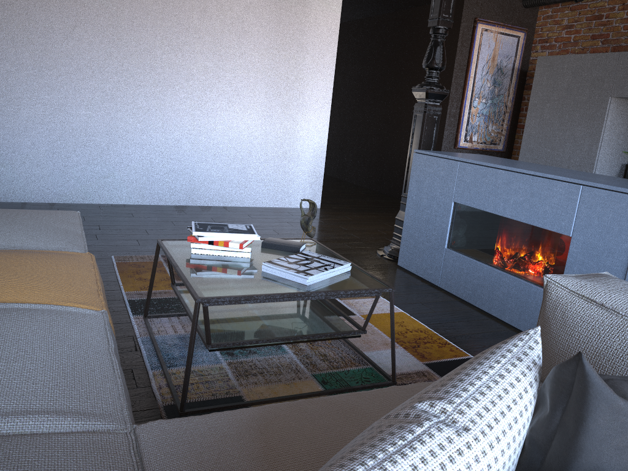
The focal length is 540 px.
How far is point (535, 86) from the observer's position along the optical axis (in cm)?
567

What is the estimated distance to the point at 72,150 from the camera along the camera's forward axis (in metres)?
4.77

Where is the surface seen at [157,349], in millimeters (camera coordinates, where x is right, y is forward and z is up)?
(-629, 2182, -445)

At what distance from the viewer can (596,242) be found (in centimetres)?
247

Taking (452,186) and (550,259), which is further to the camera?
(452,186)

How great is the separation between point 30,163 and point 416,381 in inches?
156

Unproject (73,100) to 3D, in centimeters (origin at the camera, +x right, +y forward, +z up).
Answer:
(-207, 468, 119)

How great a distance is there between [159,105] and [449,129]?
3329 mm

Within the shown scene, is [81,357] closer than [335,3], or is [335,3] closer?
[81,357]

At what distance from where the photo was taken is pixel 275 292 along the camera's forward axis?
1.88m

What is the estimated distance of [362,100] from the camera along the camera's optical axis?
26.4 ft

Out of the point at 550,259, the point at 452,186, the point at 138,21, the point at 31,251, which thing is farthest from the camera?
the point at 138,21

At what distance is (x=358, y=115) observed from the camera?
8.17 m

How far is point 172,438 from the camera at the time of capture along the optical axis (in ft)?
3.55

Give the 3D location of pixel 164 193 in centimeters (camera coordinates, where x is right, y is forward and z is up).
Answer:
(-143, 520, 44)

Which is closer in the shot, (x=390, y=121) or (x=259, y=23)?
(x=259, y=23)

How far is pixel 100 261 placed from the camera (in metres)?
3.33

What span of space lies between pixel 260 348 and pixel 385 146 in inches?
220

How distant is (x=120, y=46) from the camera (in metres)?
4.72

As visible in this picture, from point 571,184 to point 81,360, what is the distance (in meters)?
2.26

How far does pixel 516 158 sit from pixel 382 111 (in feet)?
6.22

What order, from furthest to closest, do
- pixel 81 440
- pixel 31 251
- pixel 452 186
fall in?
pixel 452 186, pixel 31 251, pixel 81 440

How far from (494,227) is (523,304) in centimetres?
47
